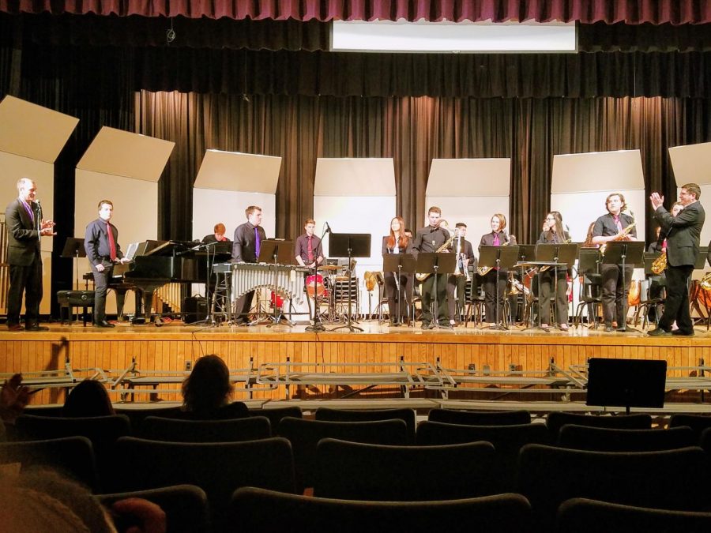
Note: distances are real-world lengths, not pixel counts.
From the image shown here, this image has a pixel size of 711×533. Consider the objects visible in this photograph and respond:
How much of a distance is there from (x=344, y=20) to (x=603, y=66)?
6.23 m

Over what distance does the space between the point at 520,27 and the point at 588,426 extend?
8568mm

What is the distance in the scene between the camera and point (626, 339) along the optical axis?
23.0ft

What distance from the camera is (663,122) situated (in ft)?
46.3

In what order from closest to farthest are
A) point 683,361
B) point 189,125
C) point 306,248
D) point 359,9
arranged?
point 683,361
point 359,9
point 306,248
point 189,125

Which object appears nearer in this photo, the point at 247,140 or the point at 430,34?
the point at 430,34

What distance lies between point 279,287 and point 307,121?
6.99 metres

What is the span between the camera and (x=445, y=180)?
44.9ft

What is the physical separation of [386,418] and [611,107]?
13106 mm

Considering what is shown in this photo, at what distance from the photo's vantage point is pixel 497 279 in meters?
9.55

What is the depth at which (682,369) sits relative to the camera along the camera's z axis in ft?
22.9

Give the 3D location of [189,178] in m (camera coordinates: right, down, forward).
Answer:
(-3.75, -2.01, 14.01)

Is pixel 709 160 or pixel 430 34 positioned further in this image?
pixel 709 160

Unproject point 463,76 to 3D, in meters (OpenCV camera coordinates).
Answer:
(2.24, -3.94, 12.84)

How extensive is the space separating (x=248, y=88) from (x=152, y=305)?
5015 mm

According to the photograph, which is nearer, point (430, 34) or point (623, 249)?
point (623, 249)

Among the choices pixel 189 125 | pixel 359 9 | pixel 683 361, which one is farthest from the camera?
pixel 189 125

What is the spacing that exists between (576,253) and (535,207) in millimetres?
6281

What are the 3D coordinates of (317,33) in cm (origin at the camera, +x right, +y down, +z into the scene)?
(-59, -368, 977)

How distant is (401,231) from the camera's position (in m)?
10.5

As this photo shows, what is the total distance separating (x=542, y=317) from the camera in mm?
9461

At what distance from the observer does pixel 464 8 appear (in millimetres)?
8883

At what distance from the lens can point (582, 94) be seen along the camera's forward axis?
12.5 m
